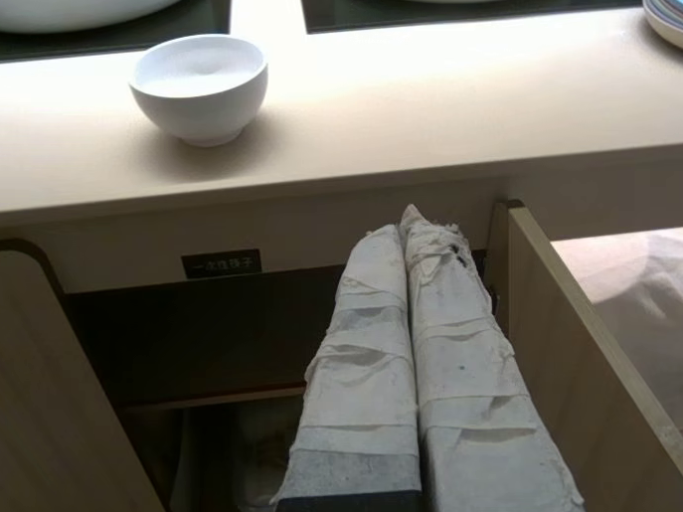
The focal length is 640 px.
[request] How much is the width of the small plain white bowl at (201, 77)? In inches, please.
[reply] 4.1
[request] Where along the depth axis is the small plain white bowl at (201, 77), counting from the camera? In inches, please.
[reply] 22.6
